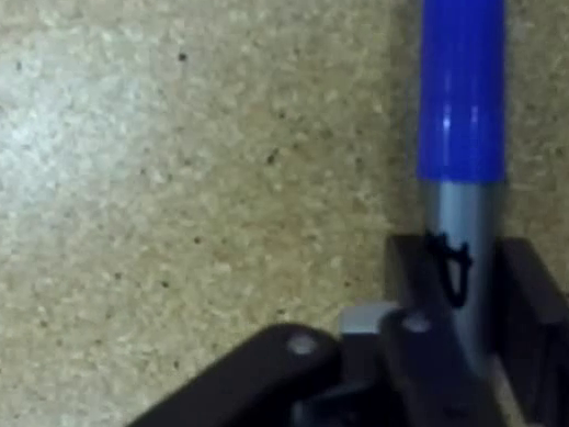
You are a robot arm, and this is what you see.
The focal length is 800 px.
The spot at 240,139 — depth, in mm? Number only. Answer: 156
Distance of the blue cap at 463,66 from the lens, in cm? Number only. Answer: 14.4
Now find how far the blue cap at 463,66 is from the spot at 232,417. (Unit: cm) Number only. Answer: 7.7
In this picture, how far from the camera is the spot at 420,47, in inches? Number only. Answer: 6.1
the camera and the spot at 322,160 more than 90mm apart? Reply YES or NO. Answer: YES
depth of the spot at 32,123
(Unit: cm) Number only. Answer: 15.9
